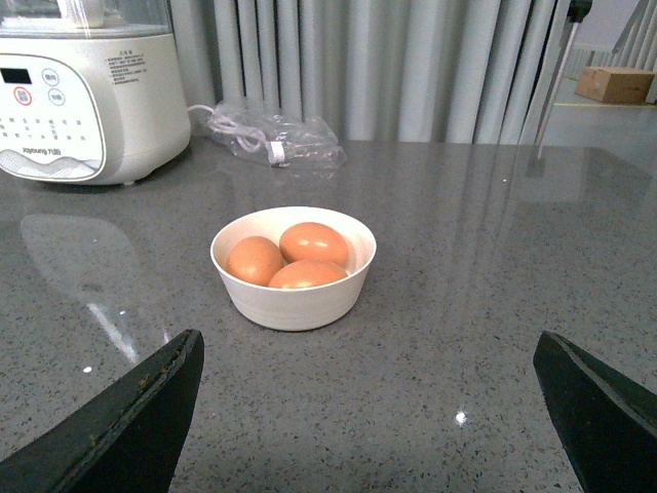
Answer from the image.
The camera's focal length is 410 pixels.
From where this photo was taken, how far away is the point at (318, 29)?
It's 61.4 centimeters away.

From where this photo was taken, how far away is the point at (210, 411)?
It's 22.8 centimeters away.

From where this photo was taken, how far away is the point at (56, 57)?
It's 40.0 centimeters away.

